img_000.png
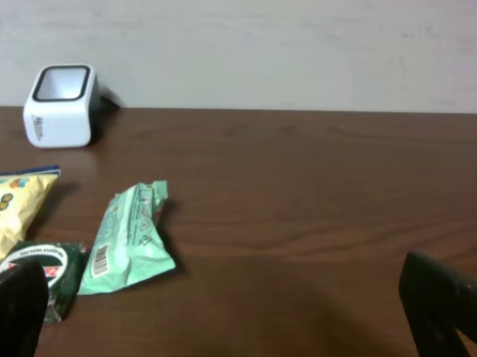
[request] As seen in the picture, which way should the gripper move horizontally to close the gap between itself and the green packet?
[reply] left
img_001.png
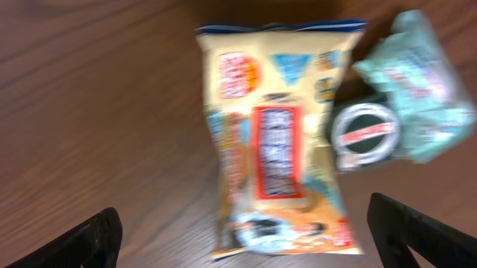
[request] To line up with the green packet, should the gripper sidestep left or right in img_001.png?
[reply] right
